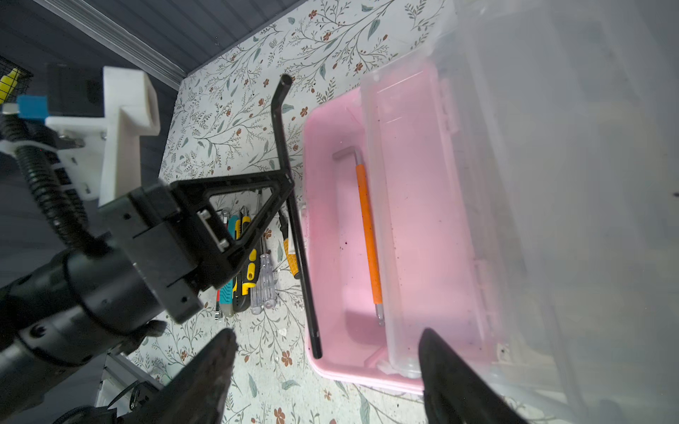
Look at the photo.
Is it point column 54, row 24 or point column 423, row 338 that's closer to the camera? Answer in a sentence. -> Point column 423, row 338 sits closer.
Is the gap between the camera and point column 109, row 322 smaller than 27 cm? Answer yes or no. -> Yes
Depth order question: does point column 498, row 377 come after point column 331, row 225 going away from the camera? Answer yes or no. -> No
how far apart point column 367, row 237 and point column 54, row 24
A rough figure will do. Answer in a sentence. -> I'd say 84 cm.
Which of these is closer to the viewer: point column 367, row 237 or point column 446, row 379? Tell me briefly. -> Closer: point column 446, row 379
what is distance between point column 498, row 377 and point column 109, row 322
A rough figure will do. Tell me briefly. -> 22 cm or so.
